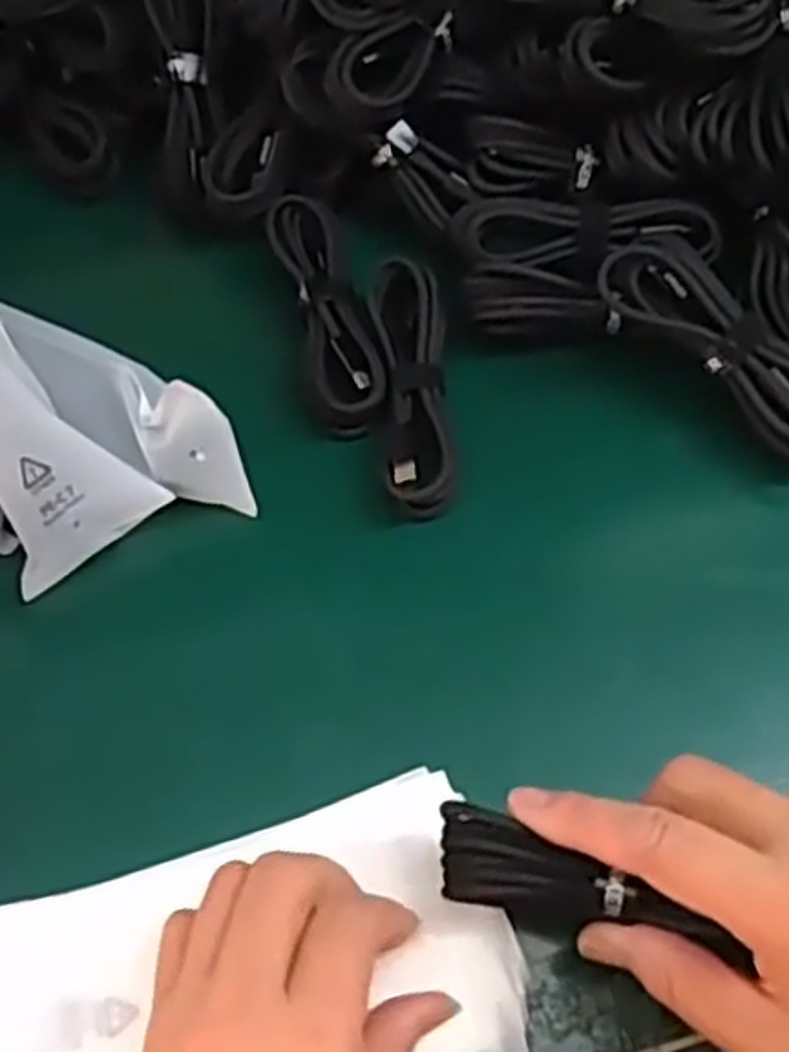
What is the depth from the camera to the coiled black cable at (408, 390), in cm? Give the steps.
Opposite edges: (405, 259), (421, 520)
True size across the line of sight ≈ 10.5 cm
Apparent size = sqrt((421 - 405)^2 + (520 - 259)^2) = 261 px
Focal length ≈ 1110 px
Distance from the camera = focal length * true size / apparent size = 1110 * 10.5 / 261 = 44.7 cm
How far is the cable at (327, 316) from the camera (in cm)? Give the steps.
Opposite edges: (300, 194), (357, 438)
True size across the line of sight ≈ 10.3 cm
Apparent size = sqrt((357 - 300)^2 + (438 - 194)^2) = 251 px
Distance from the camera = focal length * true size / apparent size = 1110 * 10.3 / 251 = 45.5 cm
